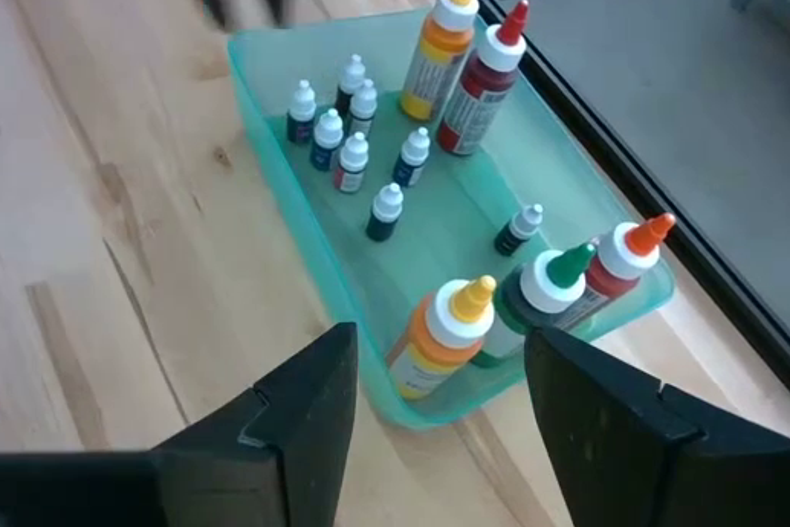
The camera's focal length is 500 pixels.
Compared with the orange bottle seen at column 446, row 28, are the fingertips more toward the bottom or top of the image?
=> bottom
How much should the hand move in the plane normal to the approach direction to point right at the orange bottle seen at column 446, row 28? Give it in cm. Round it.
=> right: 1 cm and up: 9 cm
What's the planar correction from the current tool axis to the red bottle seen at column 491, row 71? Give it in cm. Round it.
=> right: 4 cm and up: 6 cm
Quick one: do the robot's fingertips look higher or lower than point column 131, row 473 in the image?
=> higher
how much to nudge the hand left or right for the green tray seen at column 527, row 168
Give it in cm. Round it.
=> right: 8 cm
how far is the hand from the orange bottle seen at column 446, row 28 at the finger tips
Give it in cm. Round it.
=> approximately 27 cm
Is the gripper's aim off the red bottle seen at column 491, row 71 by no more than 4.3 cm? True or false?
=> false
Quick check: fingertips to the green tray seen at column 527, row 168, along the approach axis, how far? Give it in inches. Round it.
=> approximately 11 in
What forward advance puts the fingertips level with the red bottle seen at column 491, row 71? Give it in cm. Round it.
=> approximately 24 cm
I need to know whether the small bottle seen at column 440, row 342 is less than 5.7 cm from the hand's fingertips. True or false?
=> false
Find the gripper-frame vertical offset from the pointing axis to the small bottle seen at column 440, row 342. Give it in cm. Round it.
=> down: 5 cm
